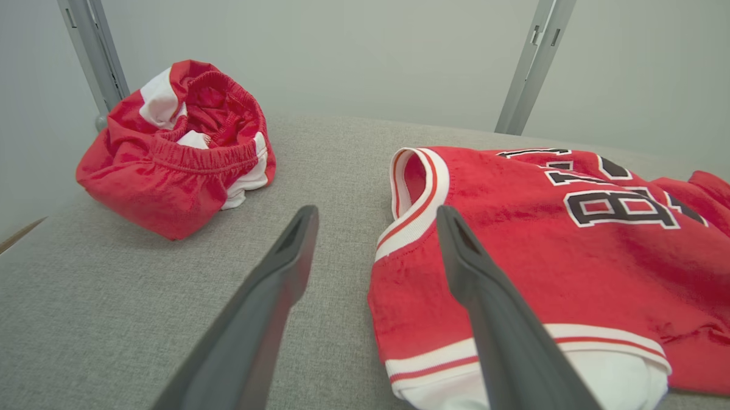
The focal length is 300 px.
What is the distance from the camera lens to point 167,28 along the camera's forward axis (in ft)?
2.159

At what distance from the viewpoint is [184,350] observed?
0.563 ft

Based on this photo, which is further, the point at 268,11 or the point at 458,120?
the point at 458,120

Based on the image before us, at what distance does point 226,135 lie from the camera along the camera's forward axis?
32.2cm

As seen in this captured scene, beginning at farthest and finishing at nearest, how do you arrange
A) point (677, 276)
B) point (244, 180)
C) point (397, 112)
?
1. point (397, 112)
2. point (244, 180)
3. point (677, 276)

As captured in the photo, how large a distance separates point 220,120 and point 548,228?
1.084 ft

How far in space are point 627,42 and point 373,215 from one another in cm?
76.8

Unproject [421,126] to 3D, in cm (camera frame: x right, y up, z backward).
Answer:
(8.6, 11.9, -45.0)

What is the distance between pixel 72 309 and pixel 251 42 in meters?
0.662

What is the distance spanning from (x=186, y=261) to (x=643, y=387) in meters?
0.286

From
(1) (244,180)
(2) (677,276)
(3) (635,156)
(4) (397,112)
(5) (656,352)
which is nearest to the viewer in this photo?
(5) (656,352)

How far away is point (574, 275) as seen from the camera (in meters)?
0.184

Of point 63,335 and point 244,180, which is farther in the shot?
point 244,180

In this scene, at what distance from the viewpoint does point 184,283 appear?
203 mm

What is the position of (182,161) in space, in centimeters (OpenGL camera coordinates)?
(-12.2, 2.9, -19.5)

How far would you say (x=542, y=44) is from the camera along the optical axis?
644 mm

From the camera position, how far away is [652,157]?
1.498ft

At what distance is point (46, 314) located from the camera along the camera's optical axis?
0.180m

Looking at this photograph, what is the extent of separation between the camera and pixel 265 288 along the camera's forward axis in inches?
2.87

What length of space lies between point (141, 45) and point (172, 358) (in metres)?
0.818

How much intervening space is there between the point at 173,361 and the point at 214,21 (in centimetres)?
73.4

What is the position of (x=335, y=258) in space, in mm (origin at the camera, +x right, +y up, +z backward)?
(-22, -41, -227)

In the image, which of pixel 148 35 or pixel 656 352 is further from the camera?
pixel 148 35
